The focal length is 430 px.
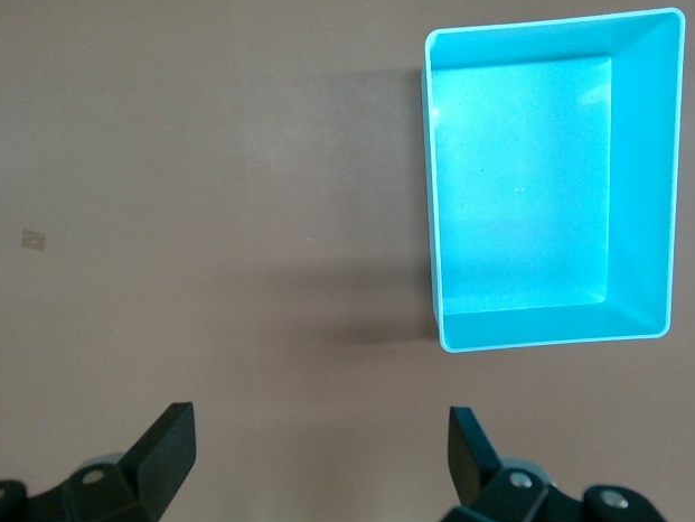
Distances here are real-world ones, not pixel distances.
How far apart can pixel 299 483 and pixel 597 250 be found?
0.501m

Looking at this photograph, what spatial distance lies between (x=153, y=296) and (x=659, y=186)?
1.958ft

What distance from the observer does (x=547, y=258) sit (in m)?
0.536

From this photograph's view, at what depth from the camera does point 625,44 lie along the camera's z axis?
45.6 centimetres

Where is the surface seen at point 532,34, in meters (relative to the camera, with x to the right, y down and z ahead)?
(0.181, -0.222, 0.417)

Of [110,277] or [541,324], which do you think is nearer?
[541,324]

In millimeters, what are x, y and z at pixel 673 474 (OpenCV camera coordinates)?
(443, 290, 579)

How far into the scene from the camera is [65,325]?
1.873 ft

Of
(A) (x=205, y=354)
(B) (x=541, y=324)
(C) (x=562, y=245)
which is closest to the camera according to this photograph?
(B) (x=541, y=324)

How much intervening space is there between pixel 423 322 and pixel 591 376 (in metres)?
0.235

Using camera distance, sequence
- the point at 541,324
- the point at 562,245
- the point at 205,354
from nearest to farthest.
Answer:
the point at 541,324
the point at 562,245
the point at 205,354

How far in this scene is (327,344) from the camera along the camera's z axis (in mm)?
563

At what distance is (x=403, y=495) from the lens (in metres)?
0.597

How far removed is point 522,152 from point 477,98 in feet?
0.278

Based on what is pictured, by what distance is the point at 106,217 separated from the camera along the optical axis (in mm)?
544

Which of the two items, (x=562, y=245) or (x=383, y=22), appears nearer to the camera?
(x=383, y=22)

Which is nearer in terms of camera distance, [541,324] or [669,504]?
[541,324]

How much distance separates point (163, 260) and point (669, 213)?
22.54 inches

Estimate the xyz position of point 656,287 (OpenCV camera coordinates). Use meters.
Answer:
(0.331, 0.028, 0.454)

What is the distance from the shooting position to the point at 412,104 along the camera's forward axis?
0.509 meters

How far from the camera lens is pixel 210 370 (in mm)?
575

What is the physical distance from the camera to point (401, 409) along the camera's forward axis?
1.887 feet

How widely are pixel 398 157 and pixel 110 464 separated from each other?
0.462 metres
